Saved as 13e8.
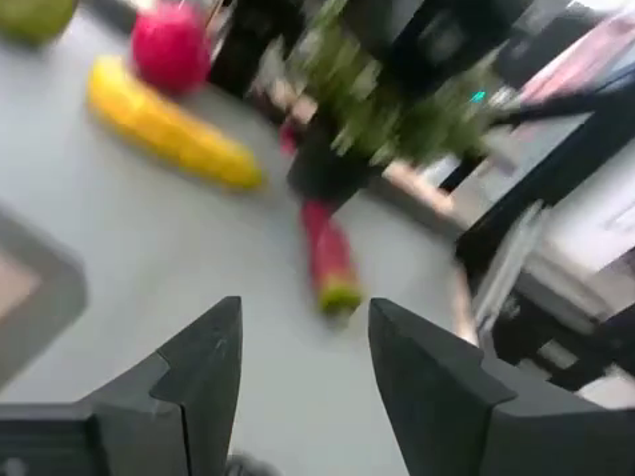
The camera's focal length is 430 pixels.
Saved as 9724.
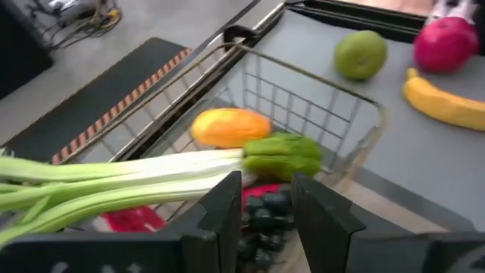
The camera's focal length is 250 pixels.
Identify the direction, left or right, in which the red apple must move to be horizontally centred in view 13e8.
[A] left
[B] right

B

